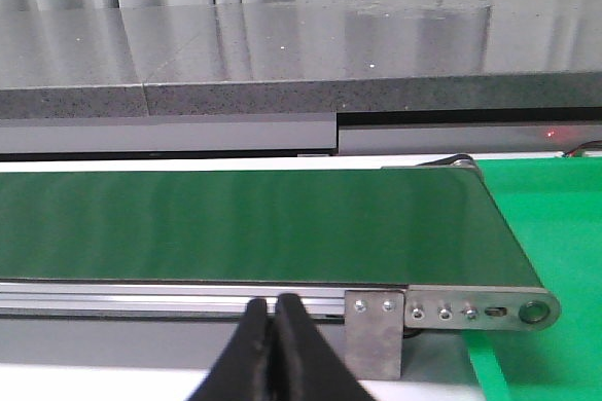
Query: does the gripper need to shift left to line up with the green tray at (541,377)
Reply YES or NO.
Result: NO
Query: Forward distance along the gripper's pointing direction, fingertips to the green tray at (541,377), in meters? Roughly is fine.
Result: Still 0.14 m.
